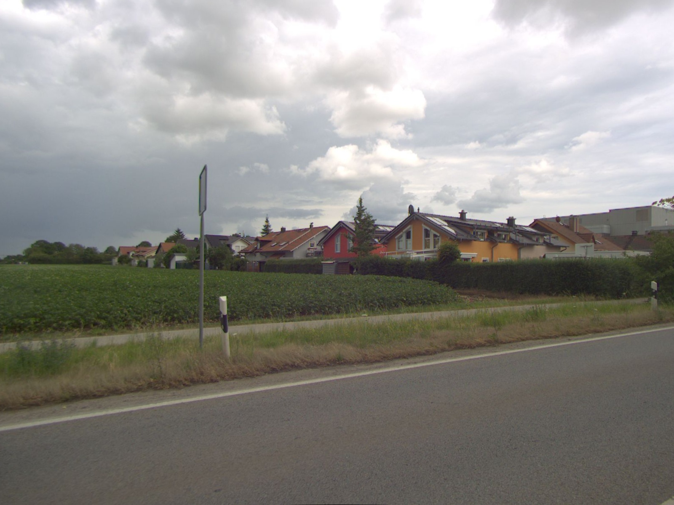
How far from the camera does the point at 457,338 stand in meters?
7.48

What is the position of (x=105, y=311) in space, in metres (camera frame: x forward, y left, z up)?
(11.76, 6.51, -1.59)

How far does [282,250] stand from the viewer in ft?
202

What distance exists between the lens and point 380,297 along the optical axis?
16.0 meters

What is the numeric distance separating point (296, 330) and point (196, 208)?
3.21 meters

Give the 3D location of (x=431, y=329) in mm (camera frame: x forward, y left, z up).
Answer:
(8150, -1872, -1456)

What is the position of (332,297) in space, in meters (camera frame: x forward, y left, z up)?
(15.06, 0.15, -1.58)

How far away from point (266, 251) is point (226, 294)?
53.0m

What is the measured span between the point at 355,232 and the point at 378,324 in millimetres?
30056

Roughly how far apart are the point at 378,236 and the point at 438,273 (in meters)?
17.8

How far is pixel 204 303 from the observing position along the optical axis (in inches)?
553

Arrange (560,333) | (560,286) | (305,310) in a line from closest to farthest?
(560,333) < (305,310) < (560,286)

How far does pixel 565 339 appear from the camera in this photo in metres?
8.04

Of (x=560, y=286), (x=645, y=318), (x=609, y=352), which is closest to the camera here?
(x=609, y=352)

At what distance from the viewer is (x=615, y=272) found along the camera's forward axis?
22665mm

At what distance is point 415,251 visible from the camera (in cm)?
3613

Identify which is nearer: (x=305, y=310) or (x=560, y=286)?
(x=305, y=310)

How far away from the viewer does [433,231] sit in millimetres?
39909

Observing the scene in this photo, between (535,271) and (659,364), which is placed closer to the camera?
(659,364)

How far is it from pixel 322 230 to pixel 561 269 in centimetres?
4302

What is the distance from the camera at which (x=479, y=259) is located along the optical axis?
109 ft

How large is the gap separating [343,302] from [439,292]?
4.88m

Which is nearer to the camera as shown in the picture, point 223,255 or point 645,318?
point 645,318
